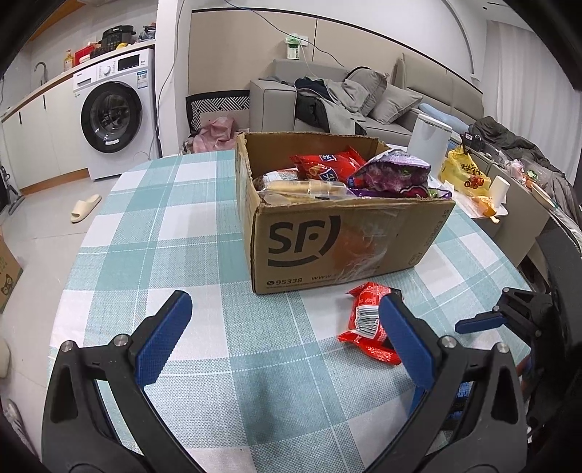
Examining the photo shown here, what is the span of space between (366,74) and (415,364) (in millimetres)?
1757

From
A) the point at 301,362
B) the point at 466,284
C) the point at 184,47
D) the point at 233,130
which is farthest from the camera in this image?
the point at 233,130

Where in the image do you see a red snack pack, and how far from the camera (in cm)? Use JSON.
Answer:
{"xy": [367, 324], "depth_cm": 15.9}

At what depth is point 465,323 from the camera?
0.516 feet

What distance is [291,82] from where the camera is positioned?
1.465 m

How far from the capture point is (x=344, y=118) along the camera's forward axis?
3.875 feet

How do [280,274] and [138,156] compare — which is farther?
[138,156]

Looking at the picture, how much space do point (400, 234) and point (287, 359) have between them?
0.479 feet

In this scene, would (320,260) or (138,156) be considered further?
(138,156)

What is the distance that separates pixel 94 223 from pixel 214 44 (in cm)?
173.4

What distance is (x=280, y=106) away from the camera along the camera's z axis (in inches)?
42.52

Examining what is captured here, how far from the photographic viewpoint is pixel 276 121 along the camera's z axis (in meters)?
1.148

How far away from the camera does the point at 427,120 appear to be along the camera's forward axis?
0.558m

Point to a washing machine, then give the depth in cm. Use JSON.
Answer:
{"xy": [116, 112], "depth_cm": 97.2}

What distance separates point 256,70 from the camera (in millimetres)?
1454

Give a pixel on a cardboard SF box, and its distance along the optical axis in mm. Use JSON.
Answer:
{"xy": [349, 240], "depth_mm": 173}

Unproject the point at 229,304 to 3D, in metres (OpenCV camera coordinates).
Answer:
(-0.050, 0.069, 0.191)

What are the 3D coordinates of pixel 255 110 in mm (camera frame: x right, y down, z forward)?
(-182, -748, 1280)

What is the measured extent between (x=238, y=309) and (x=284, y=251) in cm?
7.3

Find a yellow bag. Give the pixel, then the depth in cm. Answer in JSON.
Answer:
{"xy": [464, 174], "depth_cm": 63.1}

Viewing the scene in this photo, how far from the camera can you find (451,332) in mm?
169
